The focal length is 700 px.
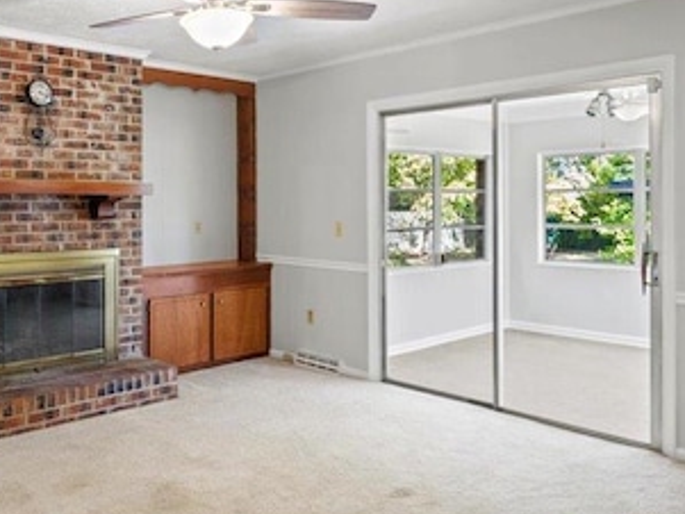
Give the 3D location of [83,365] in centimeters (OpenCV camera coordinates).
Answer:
(-174, 73, 455)

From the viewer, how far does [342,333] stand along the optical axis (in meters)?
5.54

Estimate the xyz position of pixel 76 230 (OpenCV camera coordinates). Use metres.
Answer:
(-1.81, -0.17, 4.56)

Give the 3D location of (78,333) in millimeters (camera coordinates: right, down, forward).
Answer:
(-1779, 517, 4555)

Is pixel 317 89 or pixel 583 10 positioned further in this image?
pixel 317 89

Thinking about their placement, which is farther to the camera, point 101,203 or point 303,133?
point 303,133

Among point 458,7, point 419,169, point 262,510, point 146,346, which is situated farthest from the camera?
point 419,169

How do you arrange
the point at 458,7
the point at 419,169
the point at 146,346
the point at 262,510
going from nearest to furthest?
1. the point at 262,510
2. the point at 458,7
3. the point at 146,346
4. the point at 419,169

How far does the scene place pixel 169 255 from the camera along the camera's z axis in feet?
18.8

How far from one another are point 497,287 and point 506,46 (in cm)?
152

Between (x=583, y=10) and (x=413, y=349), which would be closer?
(x=583, y=10)

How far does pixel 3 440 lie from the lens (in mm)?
3712

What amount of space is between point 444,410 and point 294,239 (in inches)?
73.8

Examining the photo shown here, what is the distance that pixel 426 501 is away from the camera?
329 centimetres

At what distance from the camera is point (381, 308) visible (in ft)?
17.6

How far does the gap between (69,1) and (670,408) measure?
3809 millimetres

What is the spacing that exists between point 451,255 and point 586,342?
138 cm

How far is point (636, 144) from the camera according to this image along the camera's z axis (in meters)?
6.47

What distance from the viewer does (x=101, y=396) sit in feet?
13.8

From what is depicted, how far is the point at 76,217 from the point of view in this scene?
14.9 feet

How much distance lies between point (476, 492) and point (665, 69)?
2345mm

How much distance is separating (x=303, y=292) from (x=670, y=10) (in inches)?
125

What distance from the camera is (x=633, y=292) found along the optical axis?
6.65 metres
